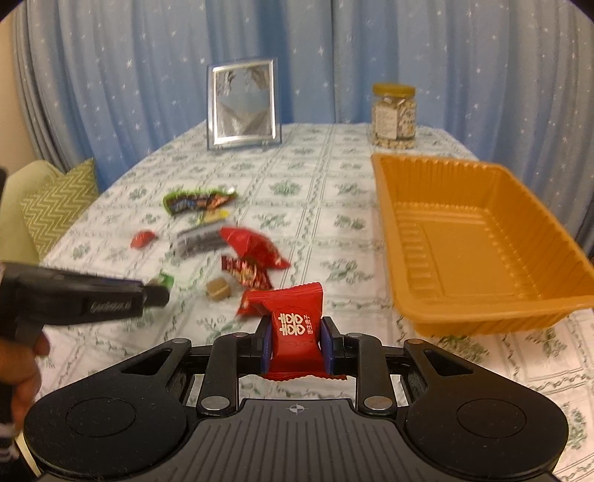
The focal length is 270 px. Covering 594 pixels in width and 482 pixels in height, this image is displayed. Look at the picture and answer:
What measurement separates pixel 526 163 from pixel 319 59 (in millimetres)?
743

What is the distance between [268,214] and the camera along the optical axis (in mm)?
372

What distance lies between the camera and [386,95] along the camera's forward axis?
18.86 inches

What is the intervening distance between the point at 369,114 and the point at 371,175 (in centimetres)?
47.8

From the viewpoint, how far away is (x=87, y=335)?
0.227m

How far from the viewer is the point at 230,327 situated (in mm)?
233

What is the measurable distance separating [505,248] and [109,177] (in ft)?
4.660

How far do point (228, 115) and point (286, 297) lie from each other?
1.834 feet

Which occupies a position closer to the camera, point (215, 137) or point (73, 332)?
point (73, 332)

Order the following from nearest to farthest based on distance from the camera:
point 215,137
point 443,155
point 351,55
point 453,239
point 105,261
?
point 453,239 → point 105,261 → point 443,155 → point 215,137 → point 351,55

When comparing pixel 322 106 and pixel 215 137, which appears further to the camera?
pixel 322 106

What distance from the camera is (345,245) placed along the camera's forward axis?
12.04 inches

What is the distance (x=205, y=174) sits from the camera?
19.39 inches

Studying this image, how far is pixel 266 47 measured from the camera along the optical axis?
68.7cm

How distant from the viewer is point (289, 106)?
76.1 cm

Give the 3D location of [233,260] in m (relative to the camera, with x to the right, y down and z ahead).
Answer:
(-0.059, 0.004, 0.258)

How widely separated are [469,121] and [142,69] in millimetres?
1152

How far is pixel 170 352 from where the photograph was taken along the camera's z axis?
8.1 cm

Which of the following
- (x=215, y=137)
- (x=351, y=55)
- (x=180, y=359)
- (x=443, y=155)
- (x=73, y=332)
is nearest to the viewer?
(x=180, y=359)

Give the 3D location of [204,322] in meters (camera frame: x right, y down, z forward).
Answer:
(-0.083, 0.060, 0.239)

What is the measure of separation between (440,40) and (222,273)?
0.818 meters

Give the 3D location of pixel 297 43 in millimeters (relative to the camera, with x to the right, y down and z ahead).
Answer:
(3, -591, 607)

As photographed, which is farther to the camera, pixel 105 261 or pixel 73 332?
pixel 105 261
